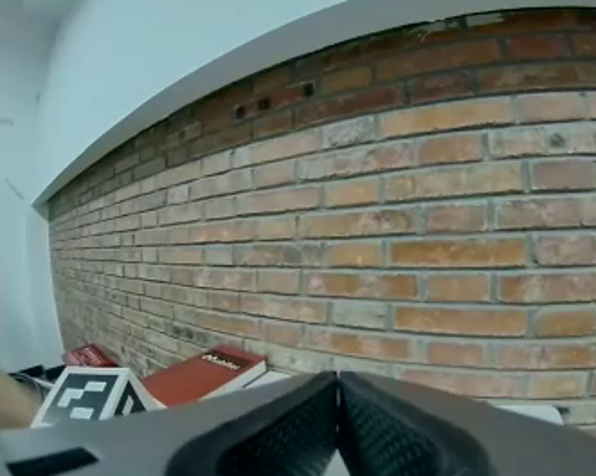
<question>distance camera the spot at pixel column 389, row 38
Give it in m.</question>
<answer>0.418 metres</answer>
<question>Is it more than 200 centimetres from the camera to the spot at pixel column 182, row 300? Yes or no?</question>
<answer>no</answer>
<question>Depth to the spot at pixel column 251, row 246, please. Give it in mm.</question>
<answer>617 millimetres</answer>
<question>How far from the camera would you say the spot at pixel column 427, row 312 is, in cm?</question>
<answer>41.5 centimetres</answer>
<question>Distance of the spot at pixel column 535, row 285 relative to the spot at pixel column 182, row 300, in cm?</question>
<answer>83.6 centimetres</answer>
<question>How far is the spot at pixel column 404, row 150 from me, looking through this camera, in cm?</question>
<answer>42.4 centimetres</answer>
